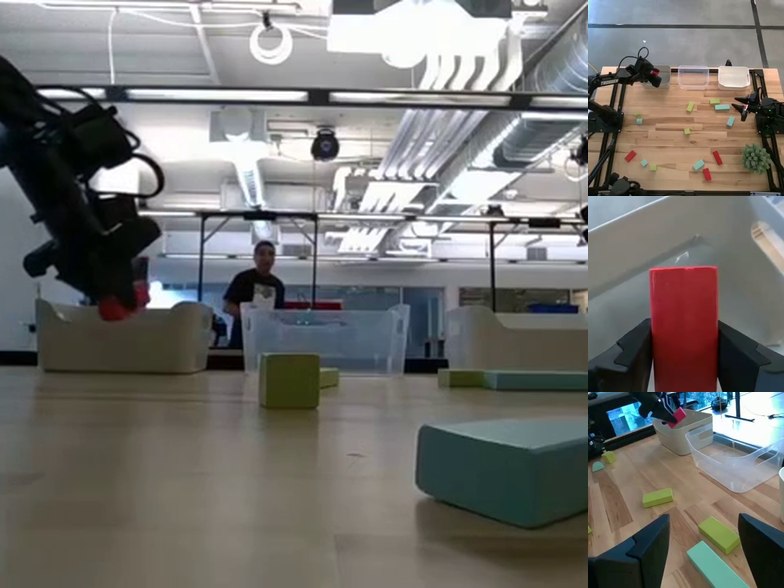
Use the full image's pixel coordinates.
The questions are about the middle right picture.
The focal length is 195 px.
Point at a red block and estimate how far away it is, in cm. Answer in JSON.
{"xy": [683, 323], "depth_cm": 8.6}
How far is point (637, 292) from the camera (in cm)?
18.5
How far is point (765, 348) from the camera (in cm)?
7.3
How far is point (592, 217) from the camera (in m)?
0.213
